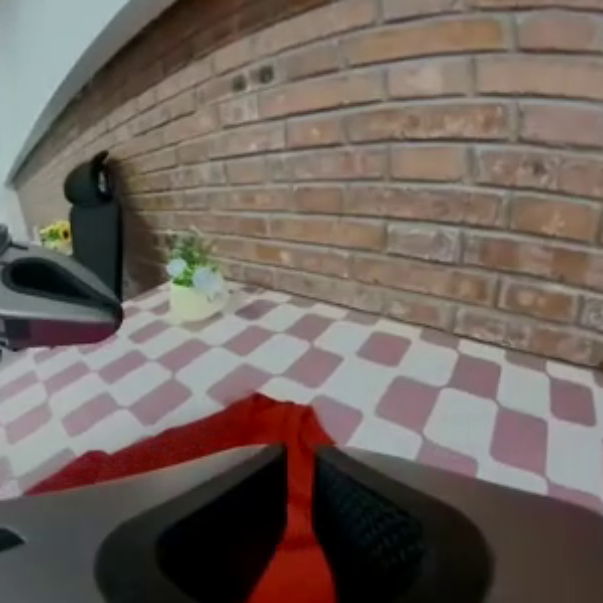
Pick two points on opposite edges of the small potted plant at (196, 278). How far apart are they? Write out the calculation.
Actual size: about 17.5 cm
Edge pixels: (192, 232), (200, 318)
Size in the image = sqrt((200 - 192)^2 + (318 - 232)^2) = 86 px
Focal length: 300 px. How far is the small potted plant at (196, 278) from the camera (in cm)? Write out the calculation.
Depth = focal length * actual size / size in the image = 300 * 17.5 / 86 = 61.0 cm
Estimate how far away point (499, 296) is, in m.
0.398
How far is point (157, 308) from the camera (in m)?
0.663
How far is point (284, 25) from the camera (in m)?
0.412
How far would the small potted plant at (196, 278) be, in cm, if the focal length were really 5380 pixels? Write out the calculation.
Depth = focal length * actual size / size in the image = 5380 * 17.5 / 86 = 1094.8 cm
